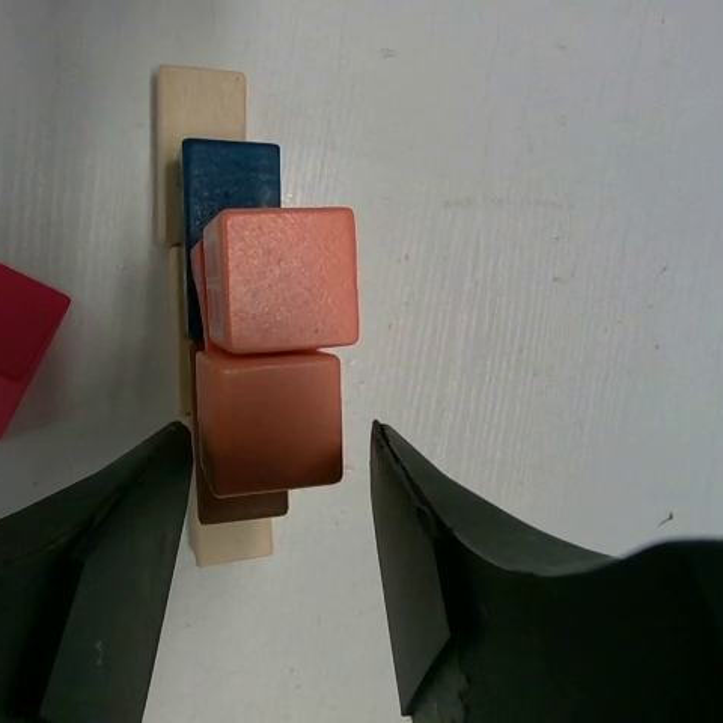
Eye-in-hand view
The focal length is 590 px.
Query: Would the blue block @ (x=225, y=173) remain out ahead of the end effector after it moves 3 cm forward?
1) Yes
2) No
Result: 1) Yes
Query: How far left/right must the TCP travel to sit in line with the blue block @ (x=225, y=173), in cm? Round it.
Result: 2 cm to the left.
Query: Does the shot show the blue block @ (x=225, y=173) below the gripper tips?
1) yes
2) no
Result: 2) no
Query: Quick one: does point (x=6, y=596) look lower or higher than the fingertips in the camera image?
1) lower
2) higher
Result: 1) lower
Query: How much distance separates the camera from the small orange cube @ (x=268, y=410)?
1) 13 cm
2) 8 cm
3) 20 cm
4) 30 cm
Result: 1) 13 cm
